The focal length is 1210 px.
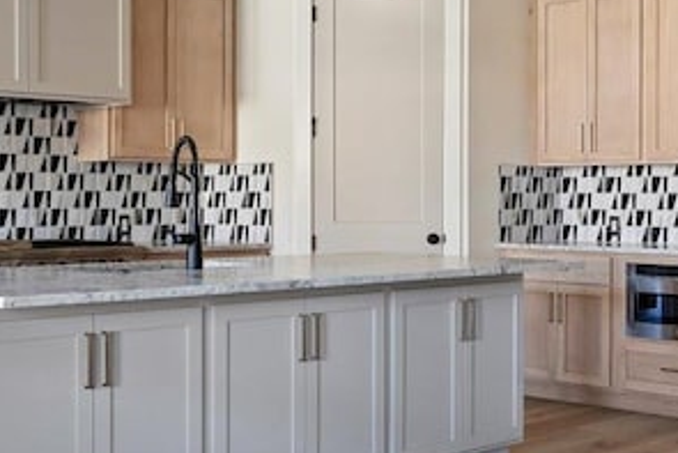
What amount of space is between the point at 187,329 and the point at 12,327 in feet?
1.91

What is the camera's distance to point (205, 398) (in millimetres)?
3797

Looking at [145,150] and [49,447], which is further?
[145,150]

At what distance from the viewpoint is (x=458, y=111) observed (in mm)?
6818

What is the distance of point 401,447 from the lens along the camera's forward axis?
14.6 ft

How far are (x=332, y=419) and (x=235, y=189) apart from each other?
3.17m

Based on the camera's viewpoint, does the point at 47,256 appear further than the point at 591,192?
No

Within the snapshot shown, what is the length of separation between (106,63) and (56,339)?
315cm

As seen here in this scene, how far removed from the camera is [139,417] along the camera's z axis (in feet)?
11.9

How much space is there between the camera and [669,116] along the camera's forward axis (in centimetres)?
661

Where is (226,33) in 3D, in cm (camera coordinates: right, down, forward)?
(-66, -113, 706)

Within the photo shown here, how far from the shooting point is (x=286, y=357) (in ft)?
13.3

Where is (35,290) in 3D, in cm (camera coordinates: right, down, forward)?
(-83, 17, 333)

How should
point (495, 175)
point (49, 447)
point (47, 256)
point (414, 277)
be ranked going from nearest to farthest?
point (49, 447), point (414, 277), point (47, 256), point (495, 175)

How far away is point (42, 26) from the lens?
6.05m

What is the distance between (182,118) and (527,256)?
210 cm

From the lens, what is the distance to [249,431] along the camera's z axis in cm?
394

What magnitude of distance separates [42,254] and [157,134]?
1172 mm

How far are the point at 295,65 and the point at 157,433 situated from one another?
3495 millimetres

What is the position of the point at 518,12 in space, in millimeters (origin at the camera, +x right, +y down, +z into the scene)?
(1055, -1258, 7088)

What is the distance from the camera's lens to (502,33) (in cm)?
699

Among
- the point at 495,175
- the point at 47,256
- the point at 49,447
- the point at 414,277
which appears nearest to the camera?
the point at 49,447
